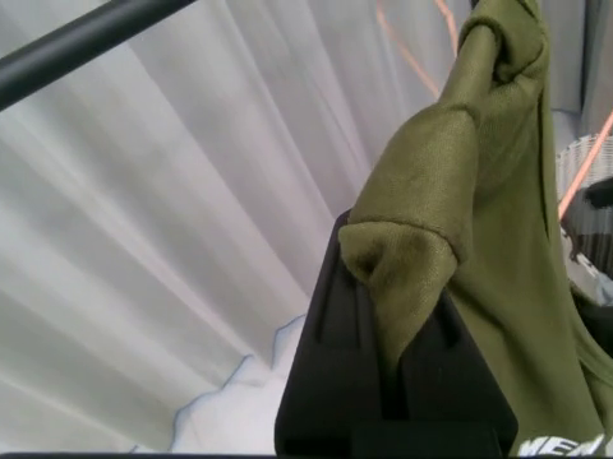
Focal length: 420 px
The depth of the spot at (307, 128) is 111 centimetres.
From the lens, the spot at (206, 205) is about 110 centimetres away.
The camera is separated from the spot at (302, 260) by 136 centimetres.
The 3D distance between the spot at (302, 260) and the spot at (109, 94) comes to 73 centimetres.
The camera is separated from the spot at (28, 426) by 110 centimetres.
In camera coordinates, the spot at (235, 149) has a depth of 105 centimetres.
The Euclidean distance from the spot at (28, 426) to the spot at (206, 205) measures 72 centimetres.
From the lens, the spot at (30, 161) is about 83 centimetres away.
